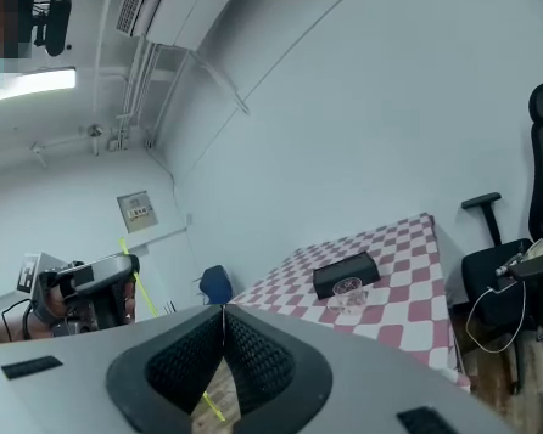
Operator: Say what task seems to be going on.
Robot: Handling tabletop items with a gripper
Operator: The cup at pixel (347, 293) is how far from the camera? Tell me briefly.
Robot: From the lens, the cup at pixel (347, 293) is about 0.54 m away.
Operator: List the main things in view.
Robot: Table, checkered cloth, dark box, clear cup, office chair, gripper, ceiling light, pipes
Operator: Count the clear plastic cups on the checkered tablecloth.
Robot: There is one clear plastic cup on the tablecloth.
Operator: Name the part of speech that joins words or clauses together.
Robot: A conjunction
